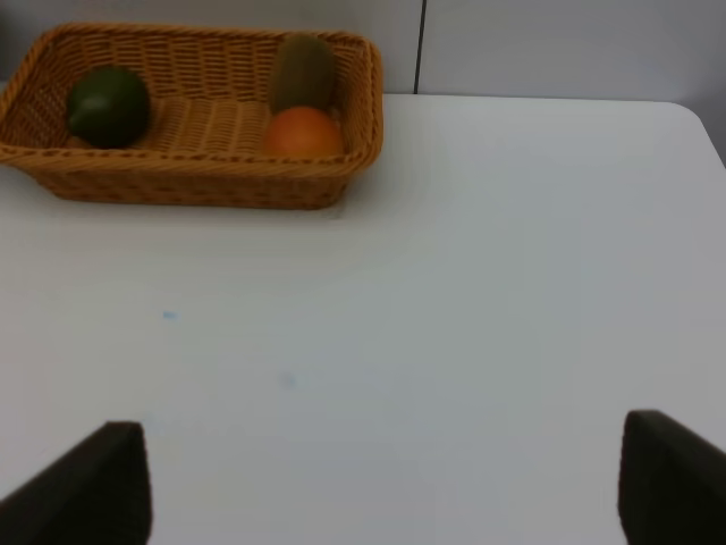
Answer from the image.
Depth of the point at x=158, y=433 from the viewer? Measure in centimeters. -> 42.0 centimetres
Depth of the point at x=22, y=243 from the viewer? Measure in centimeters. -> 52.5 centimetres
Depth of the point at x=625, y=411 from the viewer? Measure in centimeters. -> 44.7 centimetres
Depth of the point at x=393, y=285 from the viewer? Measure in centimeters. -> 51.5 centimetres
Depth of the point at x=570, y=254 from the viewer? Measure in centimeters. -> 54.7 centimetres
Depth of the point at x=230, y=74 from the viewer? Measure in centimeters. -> 65.3 centimetres
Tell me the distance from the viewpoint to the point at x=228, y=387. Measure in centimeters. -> 44.5 centimetres
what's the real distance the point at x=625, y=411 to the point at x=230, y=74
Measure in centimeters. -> 45.2 centimetres
